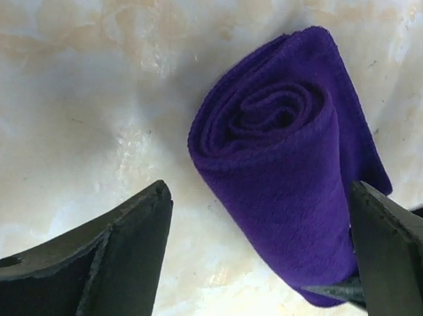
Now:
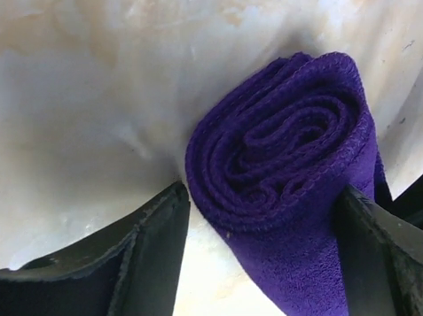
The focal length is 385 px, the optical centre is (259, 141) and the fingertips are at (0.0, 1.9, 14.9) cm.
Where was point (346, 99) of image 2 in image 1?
[311, 89]
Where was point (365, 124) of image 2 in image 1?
[328, 109]
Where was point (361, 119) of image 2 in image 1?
[324, 108]
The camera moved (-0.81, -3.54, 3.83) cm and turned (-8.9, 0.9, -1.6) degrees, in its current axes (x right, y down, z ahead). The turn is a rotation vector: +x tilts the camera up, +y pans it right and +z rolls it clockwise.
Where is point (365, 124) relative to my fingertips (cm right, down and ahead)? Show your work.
In image 1: (328, 109)
Lens distortion: small
Corrected for the turn = (328, 109) rotated by (8.9, -0.9, 1.6) degrees = (325, 50)
Disparity in y = 50 - 124 = -74 px
Pixels from centre = 50 - 141 = -91 px
Depth = (focal length × move down - pixels from centre × move ahead) / disparity = (385 × (-3.54) - (-91) × 3.83) / (-74) = (-1362.9 - (-348.53)) / (-74) = -1014.37 / (-74) = 13.7 cm
Right of the camera = (x - centre x) × depth / focal length = (365 - 259) × 13.7 / 385 = 3.8 cm
Down from the camera = (y - centre y) × depth / focal length = (124 - 141) × 13.7 / 385 = -0.6 cm
Offset = (right, down, depth) - fingertips = (3.8, -0.6, 13.7) - (0.0, 1.9, 14.9) = (3.8, -2.5, -1.2) cm
Is that point where the fingertips would close? no
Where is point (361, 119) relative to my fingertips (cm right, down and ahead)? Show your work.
In image 1: (324, 108)
Lens distortion: small
Corrected for the turn = (324, 108) rotated by (8.9, -0.9, 1.6) degrees = (321, 48)
Disparity in y = 48 - 119 = -71 px
Pixels from centre = 48 - 141 = -93 px
Depth = (focal length × move down - pixels from centre × move ahead) / disparity = (385 × (-3.54) - (-93) × 3.83) / (-71) = (-1362.9 - (-356.19)) / (-71) = -1006.71 / (-71) = 14.2 cm
Right of the camera = (x - centre x) × depth / focal length = (361 - 259) × 14.2 / 385 = 3.8 cm
Down from the camera = (y - centre y) × depth / focal length = (119 - 141) × 14.2 / 385 = -0.8 cm
Offset = (right, down, depth) - fingertips = (3.8, -0.8, 14.2) - (0.0, 1.9, 14.9) = (3.8, -2.7, -0.7) cm
Is that point where the fingertips would close? no
